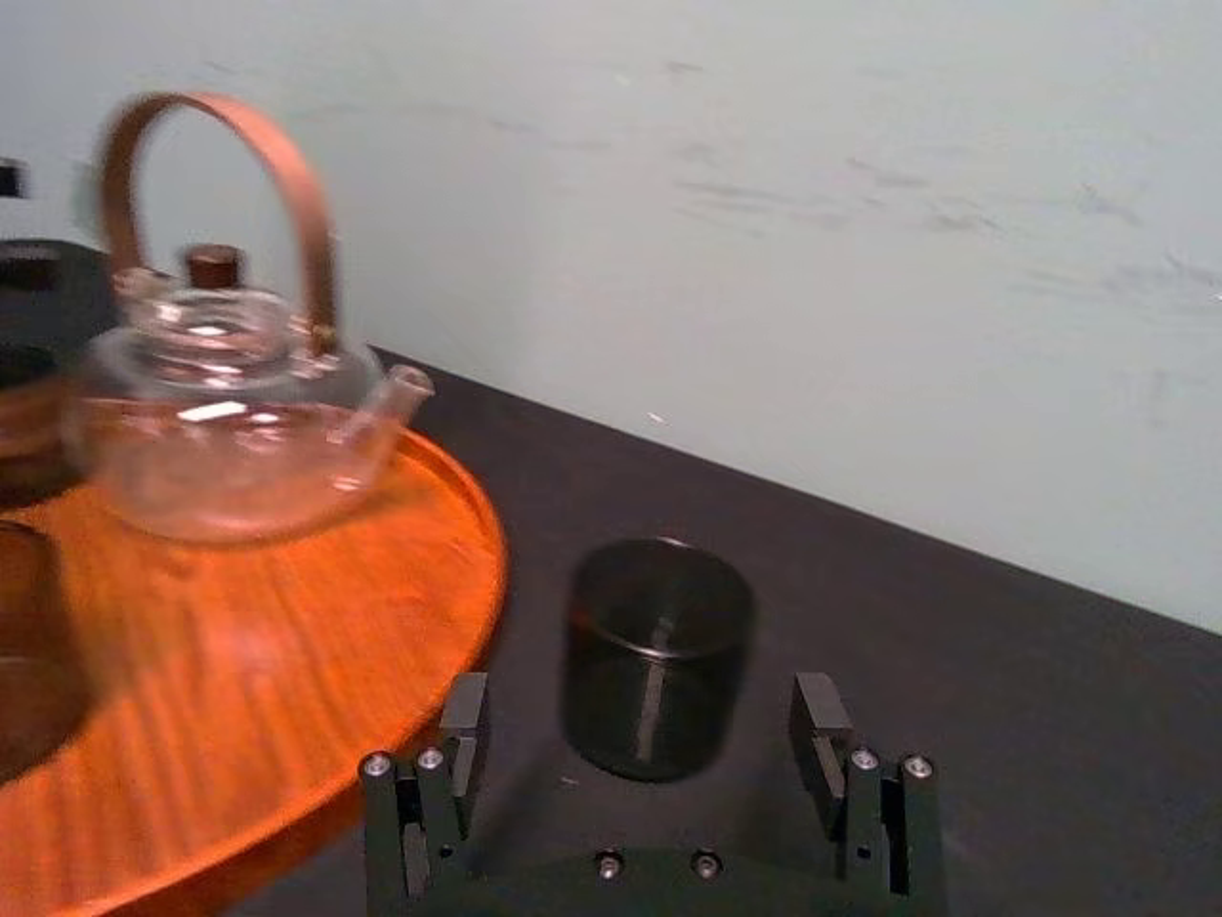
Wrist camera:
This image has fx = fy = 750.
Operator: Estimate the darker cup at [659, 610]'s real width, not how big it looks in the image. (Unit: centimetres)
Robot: 5.7 centimetres.
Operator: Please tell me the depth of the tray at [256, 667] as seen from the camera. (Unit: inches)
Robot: 11.0 inches.
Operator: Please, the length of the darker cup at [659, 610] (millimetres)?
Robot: 85 millimetres.
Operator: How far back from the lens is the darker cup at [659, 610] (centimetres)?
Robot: 29.6 centimetres.
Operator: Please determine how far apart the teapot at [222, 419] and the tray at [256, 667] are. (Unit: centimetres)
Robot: 10.9 centimetres.
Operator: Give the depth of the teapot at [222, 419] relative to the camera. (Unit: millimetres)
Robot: 319 millimetres.
